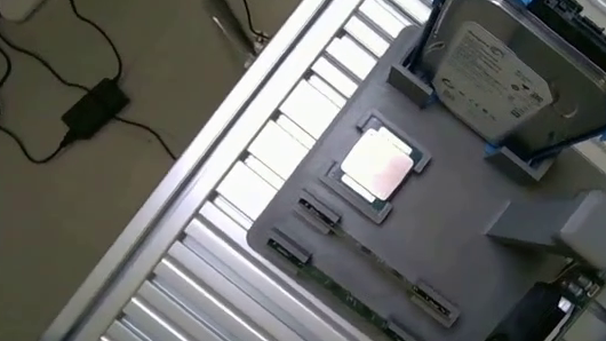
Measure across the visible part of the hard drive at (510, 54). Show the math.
Physical size ≈ 9.8 cm
Opposite edges: (445, 1), (600, 128)
Apparent size = √((600 − 445)² + (128 − 1)²) = 200 px
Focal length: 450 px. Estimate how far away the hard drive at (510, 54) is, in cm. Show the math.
Depth = focal length × physical size ÷ apparent size = 450 × 9.8 ÷ 200 = 22.1 cm
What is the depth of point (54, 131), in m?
1.193
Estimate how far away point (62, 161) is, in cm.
119.6
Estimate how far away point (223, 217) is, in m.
0.350
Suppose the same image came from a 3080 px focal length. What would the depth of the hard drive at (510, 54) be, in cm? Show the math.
Depth = focal length × physical size ÷ apparent size = 3080 × 9.8 ÷ 200 = 150.9 cm
